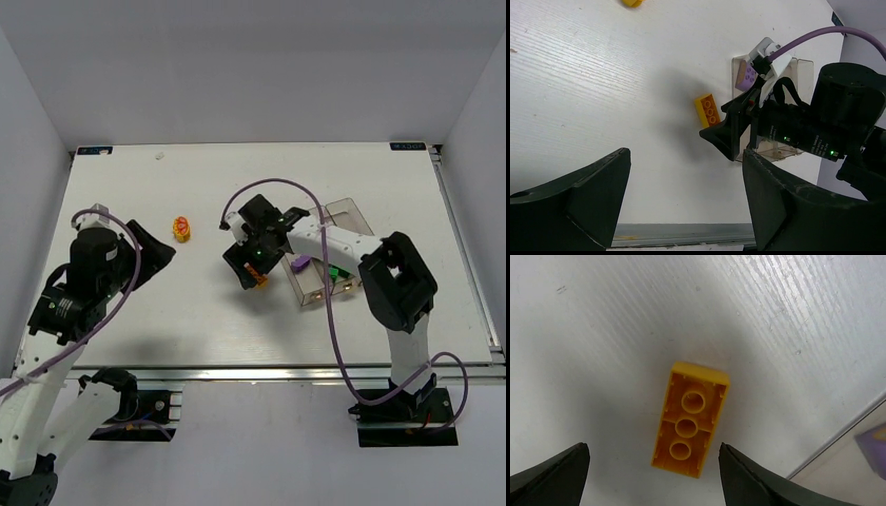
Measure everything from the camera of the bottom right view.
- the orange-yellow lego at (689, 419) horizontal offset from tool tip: right: 2.0 cm
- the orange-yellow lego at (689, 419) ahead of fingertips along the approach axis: 1.4 cm
